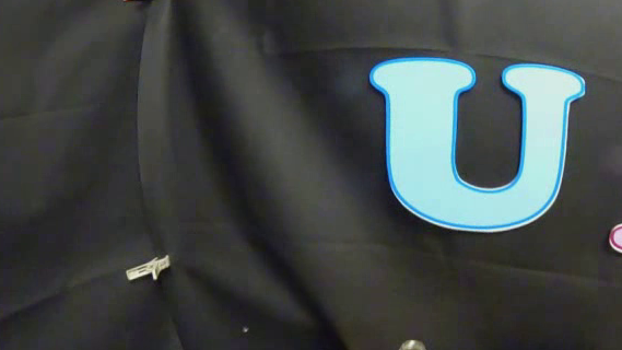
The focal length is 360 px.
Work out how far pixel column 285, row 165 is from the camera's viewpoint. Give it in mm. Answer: 624 millimetres
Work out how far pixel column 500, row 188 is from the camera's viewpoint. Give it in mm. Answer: 484 millimetres
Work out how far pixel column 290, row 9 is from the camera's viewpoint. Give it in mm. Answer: 602 millimetres
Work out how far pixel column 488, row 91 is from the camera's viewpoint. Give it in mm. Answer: 484 millimetres
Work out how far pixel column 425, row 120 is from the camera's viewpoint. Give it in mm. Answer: 534 millimetres
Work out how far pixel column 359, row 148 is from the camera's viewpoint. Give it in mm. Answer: 591 millimetres
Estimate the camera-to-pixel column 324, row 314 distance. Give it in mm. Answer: 634 millimetres
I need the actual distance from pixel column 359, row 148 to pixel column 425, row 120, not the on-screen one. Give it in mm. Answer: 124 millimetres
